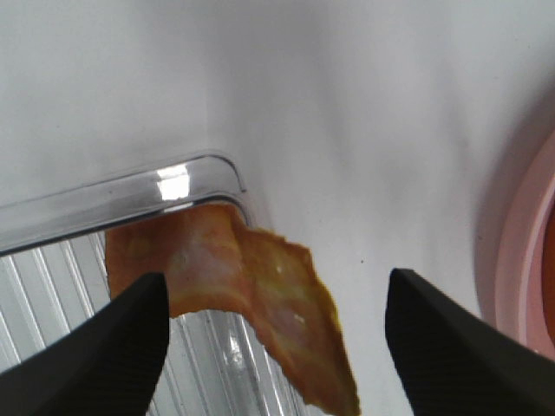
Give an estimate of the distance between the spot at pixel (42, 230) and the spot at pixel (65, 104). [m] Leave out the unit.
0.050
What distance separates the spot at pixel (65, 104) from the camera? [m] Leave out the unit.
0.164
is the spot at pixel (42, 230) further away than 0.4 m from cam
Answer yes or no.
no
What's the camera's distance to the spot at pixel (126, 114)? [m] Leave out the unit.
0.167
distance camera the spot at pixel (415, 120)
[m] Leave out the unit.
0.181
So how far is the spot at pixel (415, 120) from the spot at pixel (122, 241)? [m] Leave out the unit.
0.128
